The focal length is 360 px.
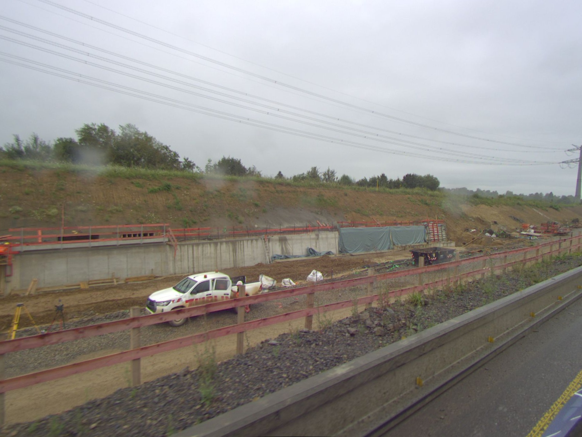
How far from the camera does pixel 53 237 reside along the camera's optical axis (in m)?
26.7

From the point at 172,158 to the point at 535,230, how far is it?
71040 mm

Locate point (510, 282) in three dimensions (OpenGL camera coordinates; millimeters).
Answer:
(4674, -1312, -7624)

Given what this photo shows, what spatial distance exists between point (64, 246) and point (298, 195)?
2815cm

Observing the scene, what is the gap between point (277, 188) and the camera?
151 feet

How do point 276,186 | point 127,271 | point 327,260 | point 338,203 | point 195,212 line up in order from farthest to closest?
point 338,203 > point 276,186 > point 195,212 > point 327,260 > point 127,271

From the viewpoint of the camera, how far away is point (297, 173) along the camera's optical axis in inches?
2194

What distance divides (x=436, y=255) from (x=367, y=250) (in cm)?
1583

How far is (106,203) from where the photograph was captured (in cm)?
3187

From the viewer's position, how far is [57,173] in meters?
32.3

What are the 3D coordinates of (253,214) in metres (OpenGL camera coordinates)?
(-4.02, 0.43, -39.38)

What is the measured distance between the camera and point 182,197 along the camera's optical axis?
36.8 meters

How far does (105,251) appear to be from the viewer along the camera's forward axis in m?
26.9

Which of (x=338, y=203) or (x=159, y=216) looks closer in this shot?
(x=159, y=216)

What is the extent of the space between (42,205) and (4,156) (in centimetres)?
976

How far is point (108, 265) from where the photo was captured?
26866mm

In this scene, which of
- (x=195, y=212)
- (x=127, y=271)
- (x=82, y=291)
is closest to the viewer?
(x=82, y=291)

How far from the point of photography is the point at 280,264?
1174 inches

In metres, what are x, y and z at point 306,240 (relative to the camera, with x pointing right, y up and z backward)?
(1.68, -2.31, -38.86)

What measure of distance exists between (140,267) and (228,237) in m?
8.23

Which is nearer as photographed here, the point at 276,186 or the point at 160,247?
the point at 160,247

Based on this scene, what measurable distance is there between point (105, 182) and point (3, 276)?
42.8 ft

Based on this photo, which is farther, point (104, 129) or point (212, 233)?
point (104, 129)
